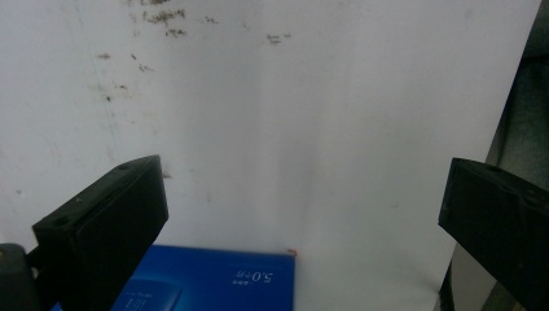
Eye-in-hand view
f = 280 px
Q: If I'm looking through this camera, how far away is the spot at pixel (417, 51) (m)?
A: 0.187 metres from the camera.
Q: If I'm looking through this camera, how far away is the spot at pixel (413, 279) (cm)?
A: Somewhere near 27.0 centimetres.
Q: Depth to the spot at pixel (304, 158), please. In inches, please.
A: Approximately 8.9 inches.
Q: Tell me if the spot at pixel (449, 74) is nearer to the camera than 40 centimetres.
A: yep
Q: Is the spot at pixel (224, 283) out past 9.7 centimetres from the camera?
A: yep
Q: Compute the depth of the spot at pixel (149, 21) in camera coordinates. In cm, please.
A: It's roughly 19.3 centimetres from the lens.
